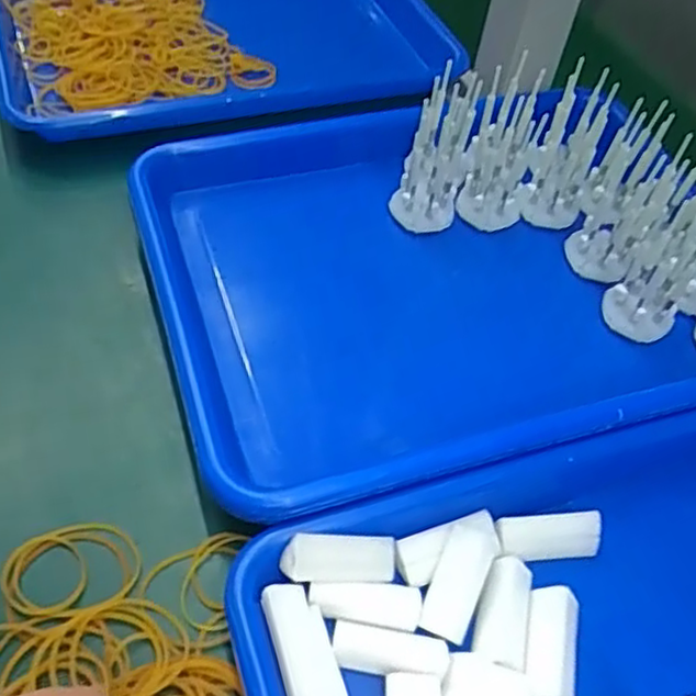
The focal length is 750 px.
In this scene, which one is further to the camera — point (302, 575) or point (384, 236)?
point (384, 236)

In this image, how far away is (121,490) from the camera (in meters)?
0.349

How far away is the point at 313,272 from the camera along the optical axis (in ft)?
1.441

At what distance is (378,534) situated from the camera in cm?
31.6

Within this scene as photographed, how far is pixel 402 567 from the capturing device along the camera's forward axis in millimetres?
315

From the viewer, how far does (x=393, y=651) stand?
297 mm

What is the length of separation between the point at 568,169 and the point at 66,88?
342 millimetres

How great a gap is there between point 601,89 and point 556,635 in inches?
12.42

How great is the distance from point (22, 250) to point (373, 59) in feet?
1.347

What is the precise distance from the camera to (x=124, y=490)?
349mm

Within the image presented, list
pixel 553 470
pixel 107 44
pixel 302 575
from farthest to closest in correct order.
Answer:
pixel 107 44 > pixel 553 470 > pixel 302 575

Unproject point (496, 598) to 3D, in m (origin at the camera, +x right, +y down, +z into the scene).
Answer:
(0.062, 0.105, 0.313)

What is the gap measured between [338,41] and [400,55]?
0.060 meters

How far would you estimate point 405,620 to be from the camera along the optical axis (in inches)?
12.00

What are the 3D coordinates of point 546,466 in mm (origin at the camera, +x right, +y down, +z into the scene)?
(90, 54, 341)

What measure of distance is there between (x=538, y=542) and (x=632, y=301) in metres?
0.152

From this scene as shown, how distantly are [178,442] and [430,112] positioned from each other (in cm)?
24.1

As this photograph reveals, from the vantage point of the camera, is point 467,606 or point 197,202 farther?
point 197,202

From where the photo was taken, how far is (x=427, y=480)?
12.78 inches

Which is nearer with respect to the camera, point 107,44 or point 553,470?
point 553,470

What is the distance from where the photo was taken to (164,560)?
32.3 cm

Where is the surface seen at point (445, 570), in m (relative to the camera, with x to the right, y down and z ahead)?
(0.041, 0.094, 0.316)

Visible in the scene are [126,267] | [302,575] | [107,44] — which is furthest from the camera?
[107,44]
